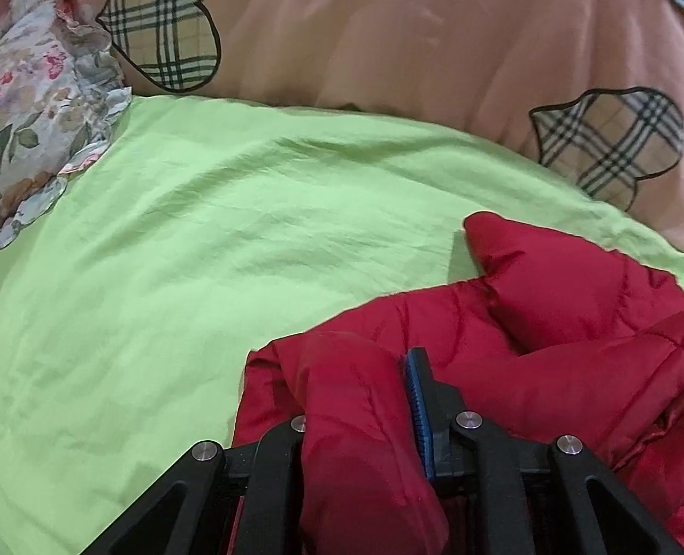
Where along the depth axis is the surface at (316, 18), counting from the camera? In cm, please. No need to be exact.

21 cm.

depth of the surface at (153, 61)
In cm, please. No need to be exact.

27 cm.

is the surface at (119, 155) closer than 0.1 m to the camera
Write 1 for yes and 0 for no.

0

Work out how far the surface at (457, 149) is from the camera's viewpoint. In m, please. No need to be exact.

0.27 m.

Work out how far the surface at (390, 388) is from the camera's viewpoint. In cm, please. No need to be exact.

9 cm.

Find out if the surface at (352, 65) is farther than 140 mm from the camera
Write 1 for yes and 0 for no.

1

